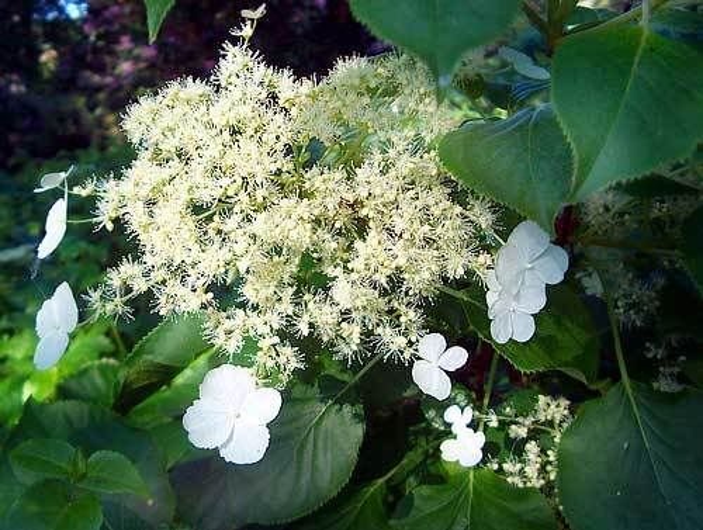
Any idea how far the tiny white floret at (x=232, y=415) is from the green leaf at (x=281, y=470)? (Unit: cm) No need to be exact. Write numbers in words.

seven centimetres

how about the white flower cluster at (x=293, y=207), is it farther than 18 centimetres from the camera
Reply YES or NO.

YES

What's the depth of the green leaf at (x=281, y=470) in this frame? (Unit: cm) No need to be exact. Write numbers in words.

forty-eight centimetres

